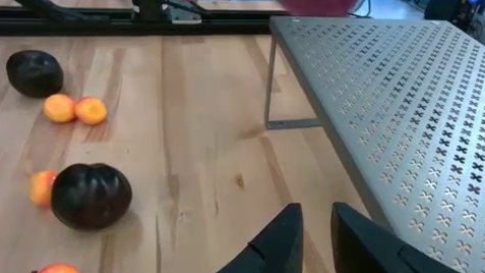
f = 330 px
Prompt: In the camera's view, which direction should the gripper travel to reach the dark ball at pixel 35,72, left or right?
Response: left

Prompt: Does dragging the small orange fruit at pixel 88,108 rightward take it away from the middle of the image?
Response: no

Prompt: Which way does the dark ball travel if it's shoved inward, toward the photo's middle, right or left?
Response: right

